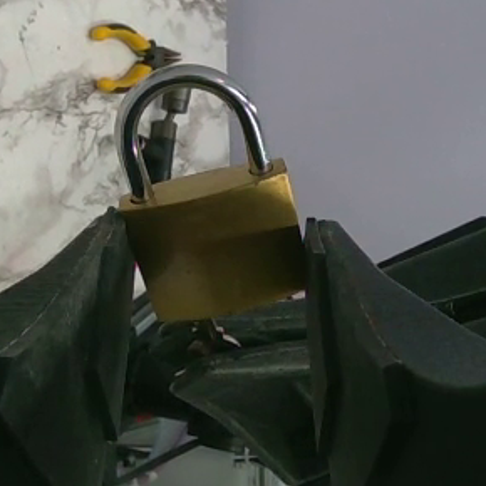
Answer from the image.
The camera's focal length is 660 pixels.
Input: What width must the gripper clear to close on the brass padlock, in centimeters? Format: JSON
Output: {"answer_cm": 3.6}
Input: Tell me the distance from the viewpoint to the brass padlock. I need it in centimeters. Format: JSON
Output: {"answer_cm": 14.3}
